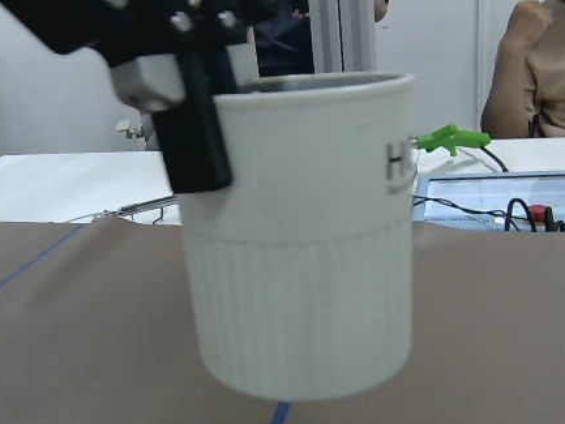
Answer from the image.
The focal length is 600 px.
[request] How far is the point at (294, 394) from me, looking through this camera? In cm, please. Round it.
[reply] 22 centimeters
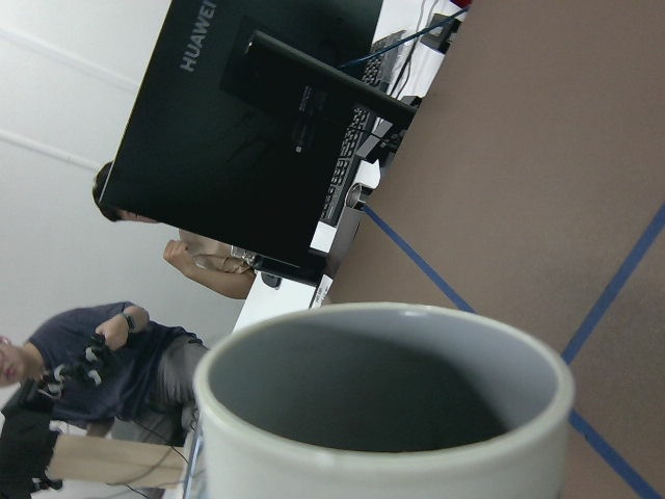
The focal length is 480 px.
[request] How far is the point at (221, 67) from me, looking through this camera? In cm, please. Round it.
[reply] 71 centimeters
